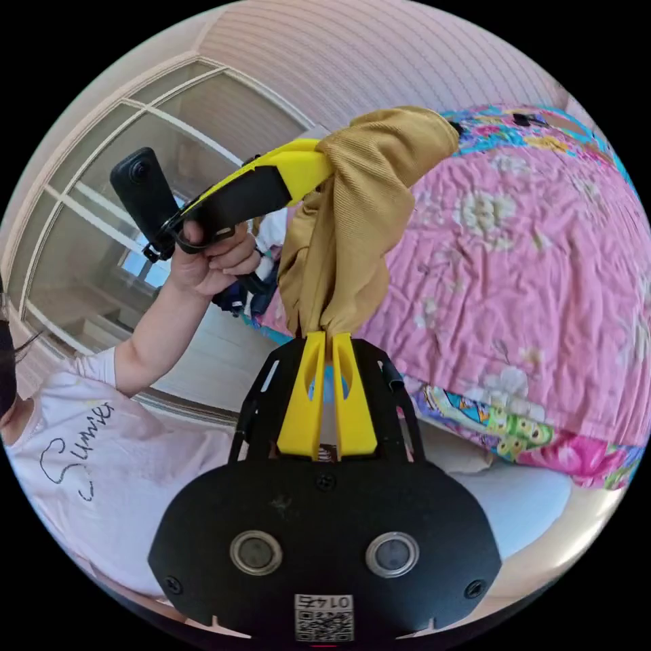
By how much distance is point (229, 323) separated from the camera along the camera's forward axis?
1430 millimetres

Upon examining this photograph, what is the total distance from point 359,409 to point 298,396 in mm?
26

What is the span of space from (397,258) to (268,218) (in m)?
0.582

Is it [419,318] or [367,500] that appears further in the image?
[419,318]

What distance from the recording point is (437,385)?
289mm

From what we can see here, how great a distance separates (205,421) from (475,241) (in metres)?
2.082

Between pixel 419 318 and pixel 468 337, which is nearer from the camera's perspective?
pixel 468 337

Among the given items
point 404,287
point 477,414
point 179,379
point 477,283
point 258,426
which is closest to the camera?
point 258,426

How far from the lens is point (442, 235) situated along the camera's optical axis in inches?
15.58

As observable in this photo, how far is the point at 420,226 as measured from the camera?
0.454 meters

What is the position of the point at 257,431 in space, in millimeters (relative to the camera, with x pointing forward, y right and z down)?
(63, -26, 37)

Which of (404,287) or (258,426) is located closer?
(258,426)

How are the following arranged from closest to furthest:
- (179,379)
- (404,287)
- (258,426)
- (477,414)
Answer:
1. (258,426)
2. (477,414)
3. (404,287)
4. (179,379)

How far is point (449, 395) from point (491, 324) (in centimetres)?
13.9

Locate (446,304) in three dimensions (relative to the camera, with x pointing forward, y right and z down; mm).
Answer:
(321, 230, -56)

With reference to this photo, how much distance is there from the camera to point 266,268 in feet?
2.898

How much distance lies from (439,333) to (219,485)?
362mm

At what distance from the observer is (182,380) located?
4.240ft

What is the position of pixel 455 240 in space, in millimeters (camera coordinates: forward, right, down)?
(360, 305, -220)

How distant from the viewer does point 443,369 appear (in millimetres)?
288

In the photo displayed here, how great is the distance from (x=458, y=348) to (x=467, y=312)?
6.9cm

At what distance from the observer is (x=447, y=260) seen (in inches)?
14.01

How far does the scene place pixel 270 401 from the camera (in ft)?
0.242
